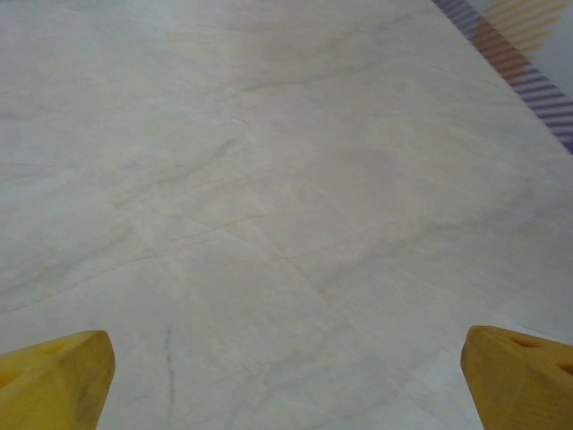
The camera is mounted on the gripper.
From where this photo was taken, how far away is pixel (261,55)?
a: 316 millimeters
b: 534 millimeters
a: 316 millimeters
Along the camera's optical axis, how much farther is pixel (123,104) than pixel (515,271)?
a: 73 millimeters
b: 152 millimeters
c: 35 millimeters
a: 73 millimeters
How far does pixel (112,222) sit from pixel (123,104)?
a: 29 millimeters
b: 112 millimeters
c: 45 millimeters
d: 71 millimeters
b: 112 millimeters
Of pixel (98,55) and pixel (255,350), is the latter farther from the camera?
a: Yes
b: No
b: No
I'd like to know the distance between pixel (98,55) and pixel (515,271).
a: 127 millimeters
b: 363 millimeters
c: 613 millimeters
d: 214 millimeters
b: 363 millimeters
